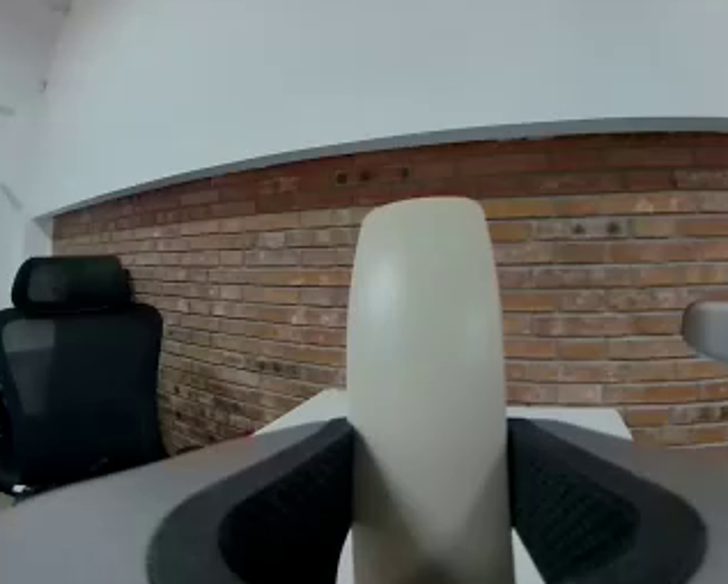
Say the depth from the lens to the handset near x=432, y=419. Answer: Close to 93 mm.
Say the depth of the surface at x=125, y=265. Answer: Close to 1558 mm.
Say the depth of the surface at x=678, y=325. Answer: Close to 629 mm.
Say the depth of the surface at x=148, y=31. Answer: Close to 1234 mm.
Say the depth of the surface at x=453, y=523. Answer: Close to 87 mm.
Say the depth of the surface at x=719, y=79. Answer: Close to 412 mm.
